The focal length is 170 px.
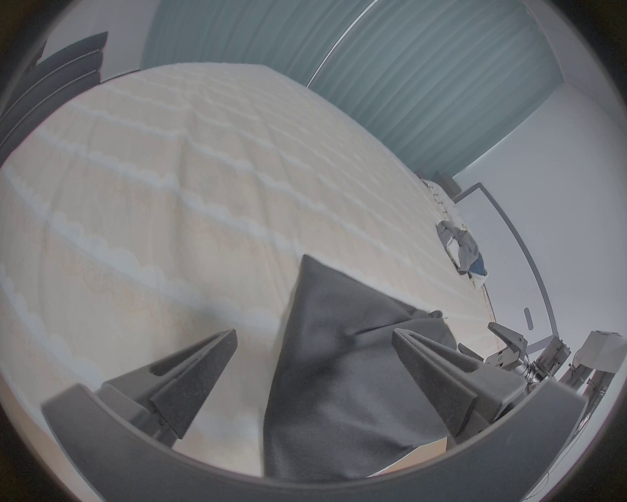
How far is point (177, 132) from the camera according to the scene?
146mm

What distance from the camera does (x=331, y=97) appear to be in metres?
1.048

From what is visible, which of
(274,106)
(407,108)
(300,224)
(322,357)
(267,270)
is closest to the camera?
(322,357)

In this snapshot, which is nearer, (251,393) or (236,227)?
(251,393)

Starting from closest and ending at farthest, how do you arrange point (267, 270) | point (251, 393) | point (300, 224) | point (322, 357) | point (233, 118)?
point (251, 393) < point (322, 357) < point (267, 270) < point (300, 224) < point (233, 118)

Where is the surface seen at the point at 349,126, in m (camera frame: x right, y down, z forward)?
(0.173, -0.597, 0.687)

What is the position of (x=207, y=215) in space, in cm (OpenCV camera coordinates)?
(-9.1, -3.1, 13.0)

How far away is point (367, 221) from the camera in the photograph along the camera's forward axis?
0.928ft

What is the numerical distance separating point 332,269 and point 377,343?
0.281 ft

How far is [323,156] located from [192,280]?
32.1 centimetres

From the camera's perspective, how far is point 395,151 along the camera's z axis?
137.4 cm

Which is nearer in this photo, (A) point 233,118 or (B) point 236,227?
(B) point 236,227

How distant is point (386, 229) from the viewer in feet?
1.035

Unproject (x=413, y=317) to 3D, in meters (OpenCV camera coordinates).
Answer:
(0.130, 0.086, 0.191)

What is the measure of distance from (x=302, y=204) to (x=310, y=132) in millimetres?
261

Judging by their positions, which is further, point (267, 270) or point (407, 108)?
point (407, 108)

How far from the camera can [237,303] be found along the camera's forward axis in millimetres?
114

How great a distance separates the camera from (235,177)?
0.166 meters

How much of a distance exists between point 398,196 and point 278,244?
1.561 feet

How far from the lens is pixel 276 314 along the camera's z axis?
0.127 m

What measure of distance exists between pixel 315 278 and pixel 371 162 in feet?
1.706

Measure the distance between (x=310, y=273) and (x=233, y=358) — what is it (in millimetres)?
96

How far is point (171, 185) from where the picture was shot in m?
0.120
